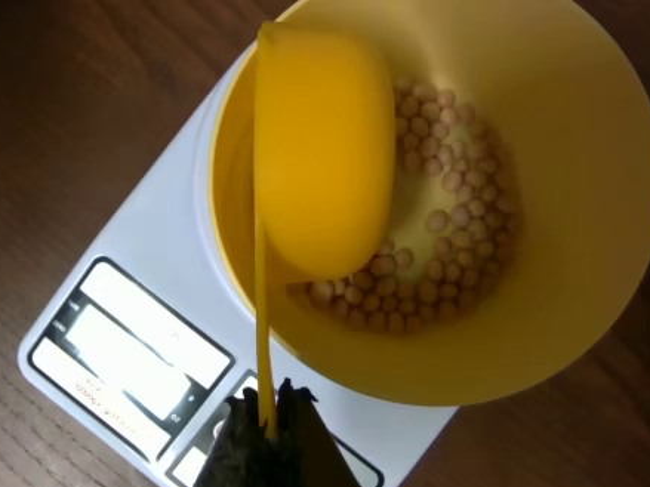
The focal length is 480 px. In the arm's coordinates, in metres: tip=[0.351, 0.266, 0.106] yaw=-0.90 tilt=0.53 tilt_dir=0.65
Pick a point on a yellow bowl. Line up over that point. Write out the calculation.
Yellow bowl: pixel (590, 222)
Spot straight below the gripper: (256, 377)
Error right in the picture ~ 0.096 m
Error up in the picture ~ 0.052 m
Picture right, in the arm's axes = (cos(yaw), sin(yaw)) = (cos(-0.90), sin(-0.90)) = (0.622, -0.783)
Picture up, in the arm's axes = (-sin(yaw), cos(yaw)) = (0.783, 0.622)
Move = error right * picture right + error up * picture up = 0.096 * (0.622, -0.783) + 0.052 * (0.783, 0.622) = (0.100, -0.043) m
Goal = tip + move = (0.351, 0.266) + (0.100, -0.043) = (0.451, 0.223) m
Distance to move = sqrt(0.100**2 + (-0.043)**2) = 0.109 m
Lined up before the move (within 0.02 m)? 0.109 >= 0.02, so no
